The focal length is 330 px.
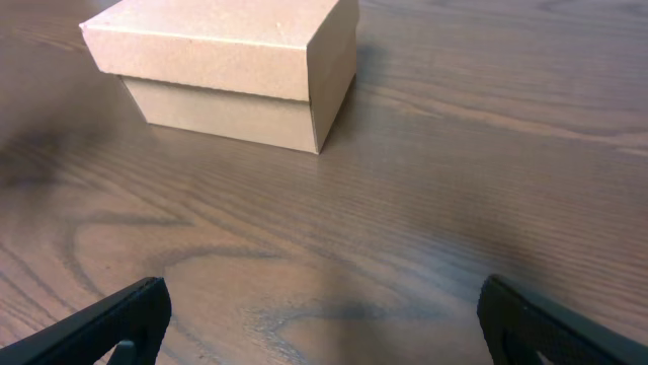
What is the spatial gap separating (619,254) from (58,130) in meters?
0.509

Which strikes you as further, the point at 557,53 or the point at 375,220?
the point at 557,53

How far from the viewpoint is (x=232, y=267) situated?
23.3 centimetres

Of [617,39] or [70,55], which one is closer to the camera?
[617,39]

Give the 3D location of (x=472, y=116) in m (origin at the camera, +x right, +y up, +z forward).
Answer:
(0.143, 0.061, 0.309)

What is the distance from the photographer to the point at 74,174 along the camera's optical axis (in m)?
0.306

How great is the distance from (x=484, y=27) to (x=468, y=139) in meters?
0.208

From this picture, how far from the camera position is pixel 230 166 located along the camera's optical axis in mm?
295

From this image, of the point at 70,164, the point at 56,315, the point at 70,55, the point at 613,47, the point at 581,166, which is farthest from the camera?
the point at 70,55

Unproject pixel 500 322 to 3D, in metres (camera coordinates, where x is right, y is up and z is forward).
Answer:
(0.046, -0.037, 0.084)

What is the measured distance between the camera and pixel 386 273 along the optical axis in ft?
0.723

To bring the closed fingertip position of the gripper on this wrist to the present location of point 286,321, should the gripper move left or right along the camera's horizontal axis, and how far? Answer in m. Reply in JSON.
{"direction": "left", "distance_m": 0.022}

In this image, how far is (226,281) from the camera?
0.743 ft

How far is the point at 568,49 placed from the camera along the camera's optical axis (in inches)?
14.37

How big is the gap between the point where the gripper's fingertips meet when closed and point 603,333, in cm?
6.3

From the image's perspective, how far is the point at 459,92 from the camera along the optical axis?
13.09 inches

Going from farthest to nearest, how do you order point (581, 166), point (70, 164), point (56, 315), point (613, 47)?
point (613, 47)
point (70, 164)
point (581, 166)
point (56, 315)

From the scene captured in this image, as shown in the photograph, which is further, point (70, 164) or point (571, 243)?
point (70, 164)

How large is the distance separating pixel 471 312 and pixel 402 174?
0.115m

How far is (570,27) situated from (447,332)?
16.01 inches

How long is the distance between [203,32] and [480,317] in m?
0.242

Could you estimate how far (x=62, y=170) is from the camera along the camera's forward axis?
12.20 inches

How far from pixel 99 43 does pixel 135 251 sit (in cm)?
17.2

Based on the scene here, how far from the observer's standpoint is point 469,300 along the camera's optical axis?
0.671 ft

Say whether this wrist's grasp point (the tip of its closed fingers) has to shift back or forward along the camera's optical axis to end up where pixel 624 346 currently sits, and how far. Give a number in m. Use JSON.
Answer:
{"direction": "back", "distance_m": 0.039}

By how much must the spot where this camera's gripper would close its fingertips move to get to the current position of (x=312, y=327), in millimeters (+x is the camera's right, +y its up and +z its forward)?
(-5, -56, 108)

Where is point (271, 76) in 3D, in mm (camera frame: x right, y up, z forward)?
(-34, 73, 230)
